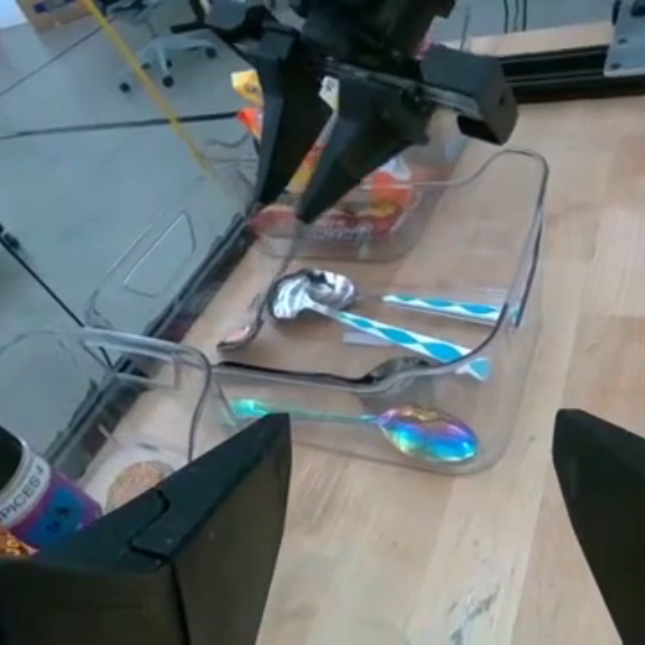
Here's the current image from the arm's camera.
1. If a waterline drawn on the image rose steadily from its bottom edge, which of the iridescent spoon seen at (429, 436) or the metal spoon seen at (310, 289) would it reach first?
the iridescent spoon
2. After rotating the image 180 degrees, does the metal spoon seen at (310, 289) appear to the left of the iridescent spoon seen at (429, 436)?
no
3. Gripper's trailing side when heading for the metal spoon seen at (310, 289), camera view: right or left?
right
